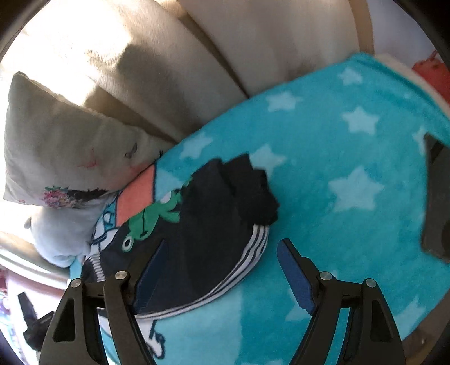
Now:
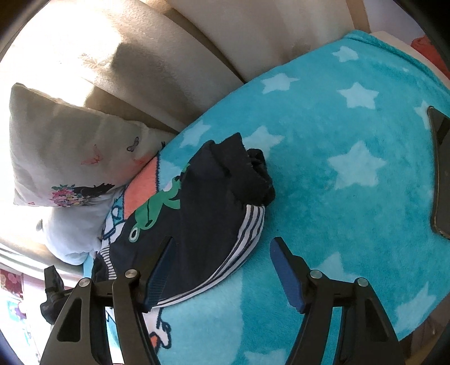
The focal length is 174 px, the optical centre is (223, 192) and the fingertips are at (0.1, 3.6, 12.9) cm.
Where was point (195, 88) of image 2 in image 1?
[200, 99]
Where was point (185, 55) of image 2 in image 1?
[194, 65]
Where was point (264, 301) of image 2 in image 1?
[264, 315]
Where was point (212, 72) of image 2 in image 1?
[218, 85]
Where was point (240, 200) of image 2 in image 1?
[246, 219]
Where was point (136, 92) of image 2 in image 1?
[139, 97]
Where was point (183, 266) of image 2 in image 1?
[181, 280]
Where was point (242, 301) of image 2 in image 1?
[242, 315]
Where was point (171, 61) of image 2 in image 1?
[178, 70]
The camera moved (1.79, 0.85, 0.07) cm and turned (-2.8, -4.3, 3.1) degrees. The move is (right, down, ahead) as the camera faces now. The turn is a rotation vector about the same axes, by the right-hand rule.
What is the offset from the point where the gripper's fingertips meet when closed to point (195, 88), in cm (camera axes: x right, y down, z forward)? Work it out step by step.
Same point in image 1: (200, 99)
Lens distortion: too large to triangulate
Depth ≈ 25.5 cm
Right of the camera ≈ -4.7 cm
Down from the camera ≈ -17.7 cm
From the fingertips = (right, down, depth) − fingertips = (-4.7, -17.7, 25.5) − (0.1, 3.6, 12.9) = (-4.8, -21.3, 12.6) cm
Between the fingers? no
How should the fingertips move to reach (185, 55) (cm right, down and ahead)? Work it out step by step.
Same point in image 1: (194, 65)
Lens distortion: too large to triangulate
Depth ≈ 19.4 cm
Right of the camera ≈ -5.6 cm
Down from the camera ≈ -20.4 cm
From the fingertips = (right, down, depth) − fingertips = (-5.6, -20.4, 19.4) − (0.1, 3.6, 12.9) = (-5.7, -24.0, 6.5) cm
Between the fingers? no
